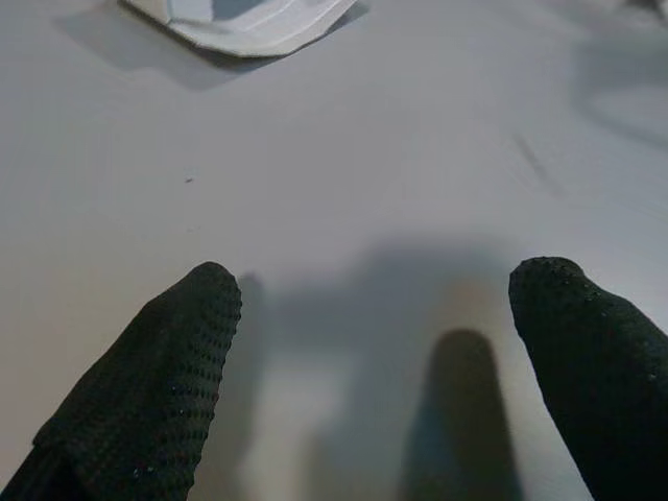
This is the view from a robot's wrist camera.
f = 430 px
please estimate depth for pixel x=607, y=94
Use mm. About 172 mm.
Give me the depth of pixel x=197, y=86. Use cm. About 17.7 cm.
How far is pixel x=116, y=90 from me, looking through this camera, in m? About 0.174 m.
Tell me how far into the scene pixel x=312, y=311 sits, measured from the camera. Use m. About 0.116 m.
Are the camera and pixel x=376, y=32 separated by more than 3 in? Yep.
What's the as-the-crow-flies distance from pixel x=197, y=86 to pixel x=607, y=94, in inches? About 6.7 in.
